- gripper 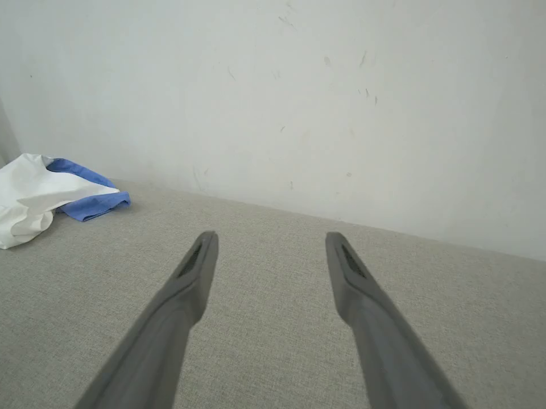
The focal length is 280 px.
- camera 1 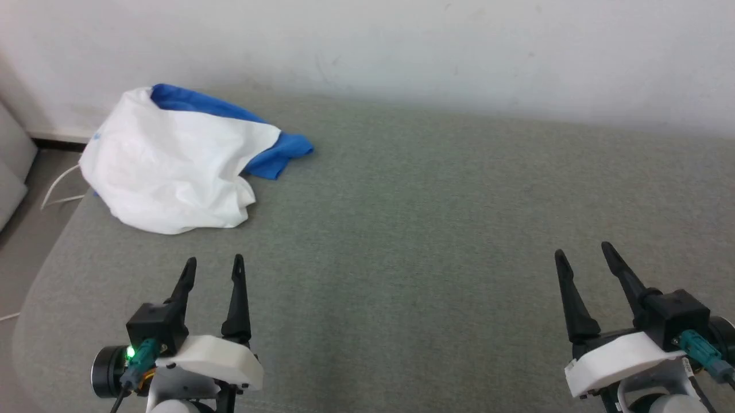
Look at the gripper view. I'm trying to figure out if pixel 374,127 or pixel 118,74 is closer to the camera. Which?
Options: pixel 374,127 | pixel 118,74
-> pixel 374,127
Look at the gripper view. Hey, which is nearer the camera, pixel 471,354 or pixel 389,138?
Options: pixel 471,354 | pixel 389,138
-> pixel 471,354
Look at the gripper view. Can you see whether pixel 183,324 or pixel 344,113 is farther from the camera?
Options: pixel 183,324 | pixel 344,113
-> pixel 344,113
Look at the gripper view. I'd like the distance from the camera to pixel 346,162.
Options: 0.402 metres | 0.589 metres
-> 0.589 metres
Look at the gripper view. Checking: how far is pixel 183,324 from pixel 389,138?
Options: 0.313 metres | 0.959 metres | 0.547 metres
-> 0.547 metres
